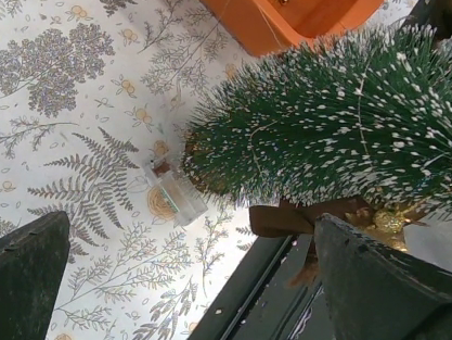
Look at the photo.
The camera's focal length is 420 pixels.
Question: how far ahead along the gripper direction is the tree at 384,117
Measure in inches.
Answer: approximately 1.7 inches

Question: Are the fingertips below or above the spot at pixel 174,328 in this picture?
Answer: above

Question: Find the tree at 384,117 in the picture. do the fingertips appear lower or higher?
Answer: lower

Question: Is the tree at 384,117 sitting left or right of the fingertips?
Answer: right

